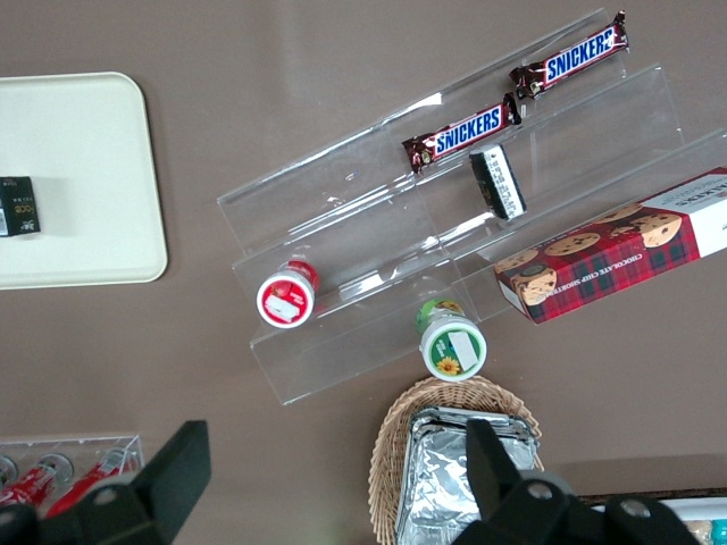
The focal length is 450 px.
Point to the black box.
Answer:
(17, 204)

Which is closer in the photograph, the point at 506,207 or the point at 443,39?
the point at 506,207

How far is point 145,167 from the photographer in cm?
56.1

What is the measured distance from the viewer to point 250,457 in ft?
2.12

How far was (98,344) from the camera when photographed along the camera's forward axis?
2.025ft

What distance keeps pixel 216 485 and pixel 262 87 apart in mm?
552

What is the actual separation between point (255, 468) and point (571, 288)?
51.2 centimetres

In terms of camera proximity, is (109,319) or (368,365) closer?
(368,365)

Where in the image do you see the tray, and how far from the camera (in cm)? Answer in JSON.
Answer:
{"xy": [81, 239], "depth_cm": 58.5}

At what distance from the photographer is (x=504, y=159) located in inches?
16.33

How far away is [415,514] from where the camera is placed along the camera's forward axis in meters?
0.56

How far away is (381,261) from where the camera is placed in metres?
0.58

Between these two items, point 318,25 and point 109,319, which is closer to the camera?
point 318,25

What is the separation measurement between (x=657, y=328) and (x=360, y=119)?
47.2 centimetres

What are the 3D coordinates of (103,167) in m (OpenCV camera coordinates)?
(-0.332, -0.127, 0.565)

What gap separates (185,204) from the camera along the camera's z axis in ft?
1.88

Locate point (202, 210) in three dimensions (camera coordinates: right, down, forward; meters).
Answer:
(-0.213, -0.074, 0.573)

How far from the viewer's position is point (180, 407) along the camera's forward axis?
633 millimetres

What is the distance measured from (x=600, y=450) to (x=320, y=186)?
0.53 m
